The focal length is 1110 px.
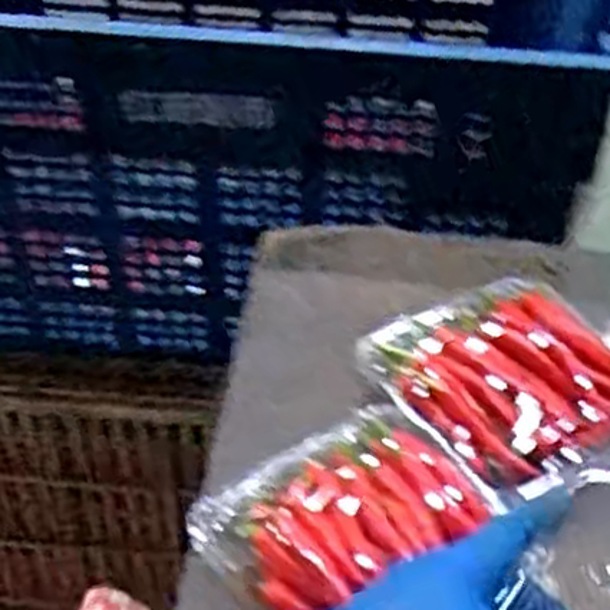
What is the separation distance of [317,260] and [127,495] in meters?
0.378

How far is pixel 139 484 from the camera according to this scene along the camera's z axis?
981mm

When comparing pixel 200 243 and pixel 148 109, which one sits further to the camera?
pixel 200 243

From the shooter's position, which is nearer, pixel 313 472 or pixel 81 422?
pixel 313 472

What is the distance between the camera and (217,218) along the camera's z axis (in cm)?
84.6

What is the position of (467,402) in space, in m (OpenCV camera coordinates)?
(0.086, 0.052, 0.583)

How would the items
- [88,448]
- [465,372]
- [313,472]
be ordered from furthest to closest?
[88,448] → [465,372] → [313,472]

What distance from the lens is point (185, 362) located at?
0.946 metres

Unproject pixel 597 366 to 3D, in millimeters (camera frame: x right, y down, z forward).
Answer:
(166, 35, 622)

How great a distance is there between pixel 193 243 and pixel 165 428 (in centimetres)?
16.6

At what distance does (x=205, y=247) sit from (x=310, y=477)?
0.361 m

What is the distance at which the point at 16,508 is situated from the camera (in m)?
1.026

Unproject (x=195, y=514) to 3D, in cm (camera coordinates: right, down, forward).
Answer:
(-5.4, 10.4, 55.0)

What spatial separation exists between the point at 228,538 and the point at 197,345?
411mm

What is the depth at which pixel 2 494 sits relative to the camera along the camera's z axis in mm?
1017

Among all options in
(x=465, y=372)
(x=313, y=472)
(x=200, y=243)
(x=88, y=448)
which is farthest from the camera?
(x=88, y=448)

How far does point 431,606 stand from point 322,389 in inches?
10.85

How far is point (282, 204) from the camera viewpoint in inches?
32.59

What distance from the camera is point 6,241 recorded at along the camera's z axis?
0.886 m

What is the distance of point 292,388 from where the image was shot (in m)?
0.632

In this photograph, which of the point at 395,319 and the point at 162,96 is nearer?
the point at 395,319

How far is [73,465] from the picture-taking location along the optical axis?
973 millimetres

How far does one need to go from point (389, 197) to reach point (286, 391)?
231mm
